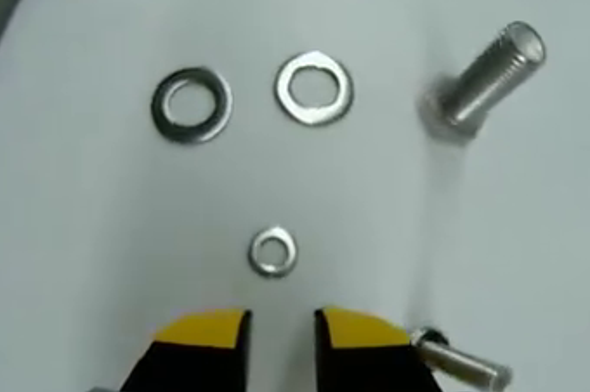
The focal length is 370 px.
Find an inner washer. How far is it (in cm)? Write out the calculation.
Position in the image: (269, 236)
Endpoints: (264, 229), (279, 275)
Apparent span = sqrt((279 - 264)^2 + (275 - 229)^2) = 48 px
Real span: about 1.9 cm
Depth = focal length * real span / apparent span = 370 * 1.9 / 48 = 14.6 cm
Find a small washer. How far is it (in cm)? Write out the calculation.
Position in the image: (313, 117)
Endpoints: (286, 62), (340, 115)
Apparent span = sqrt((340 - 286)^2 + (115 - 62)^2) = 76 px
Real span: about 3.5 cm
Depth = focal length * real span / apparent span = 370 * 3.5 / 76 = 17.0 cm
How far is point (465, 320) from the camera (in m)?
0.130
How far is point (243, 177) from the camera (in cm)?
14.8
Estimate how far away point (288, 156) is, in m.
0.152
